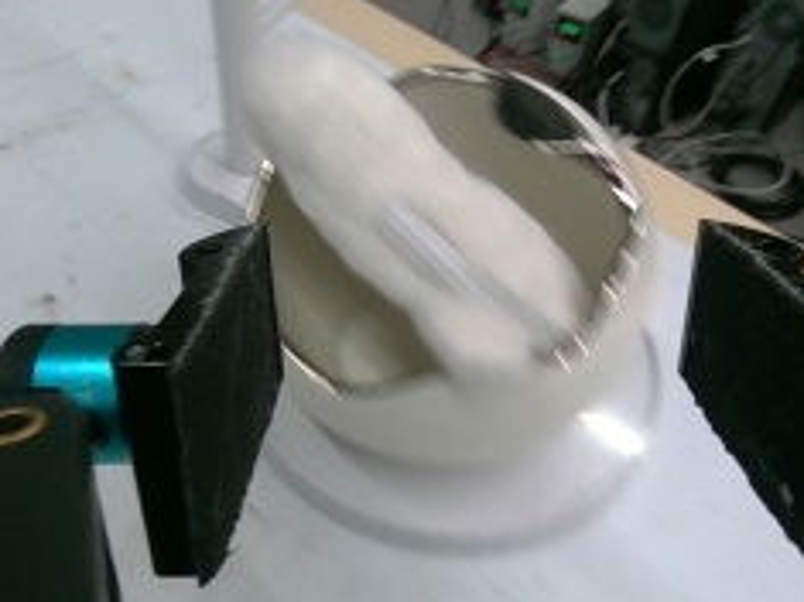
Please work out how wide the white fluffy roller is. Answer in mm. approx. 36mm
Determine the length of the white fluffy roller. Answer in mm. approx. 106mm
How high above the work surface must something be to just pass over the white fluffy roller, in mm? approx. 144mm
